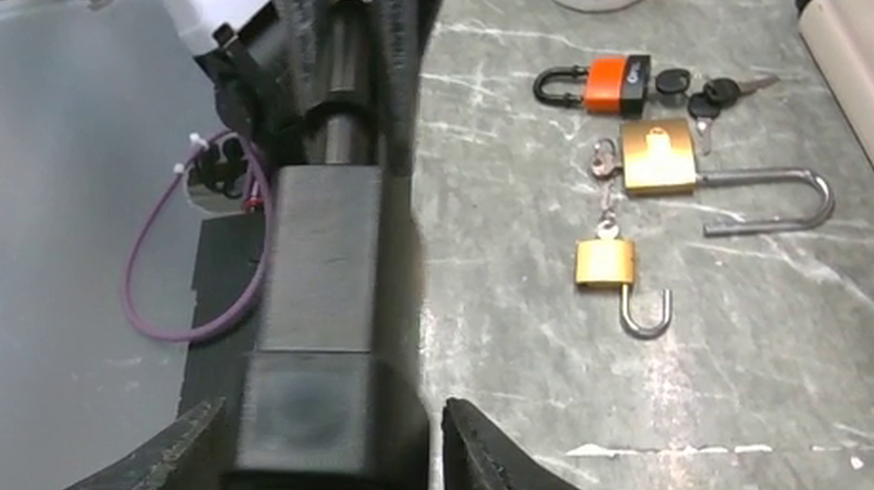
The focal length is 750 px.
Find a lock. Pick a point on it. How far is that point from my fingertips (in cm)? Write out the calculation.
Where the fingertips would meet: at (334, 417), depth ~ 14.9 cm
Lock: at (658, 147), depth ~ 51.9 cm
Forward = object depth - fingertip depth = 51.9 - 14.9 = 37.0 cm
Right of the fingertips ~ 21.3 cm
Down from the fingertips ~ -14.2 cm
Total distance = sqrt(forward**2 + right**2 + down**2) = sqrt(37.0**2 + 21.3**2 + (-14.2)**2) = 45.0 cm
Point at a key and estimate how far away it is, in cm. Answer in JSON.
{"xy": [721, 92], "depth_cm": 52.9}
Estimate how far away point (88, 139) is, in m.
0.688
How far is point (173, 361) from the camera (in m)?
0.545
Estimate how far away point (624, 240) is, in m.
0.495
